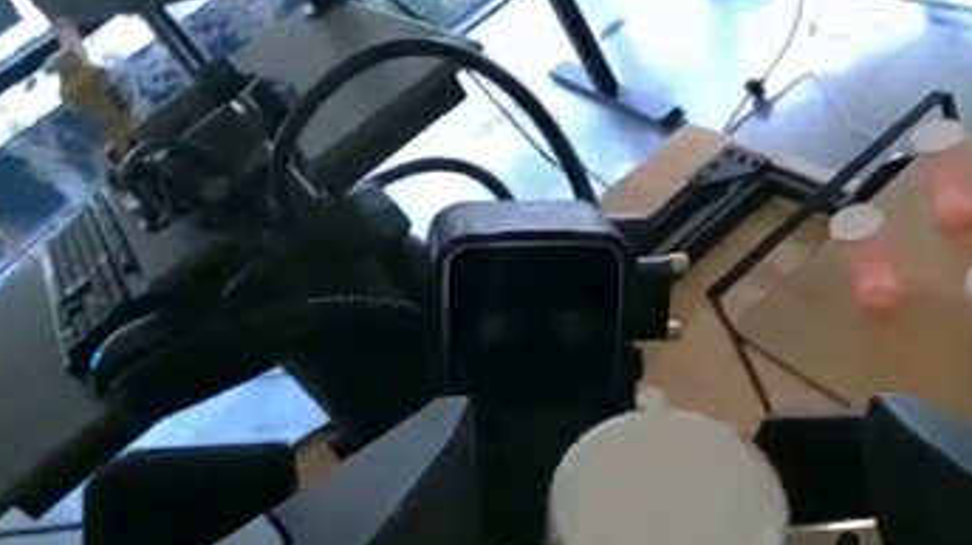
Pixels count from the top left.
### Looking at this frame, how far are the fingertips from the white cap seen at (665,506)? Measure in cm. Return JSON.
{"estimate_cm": 1.4}

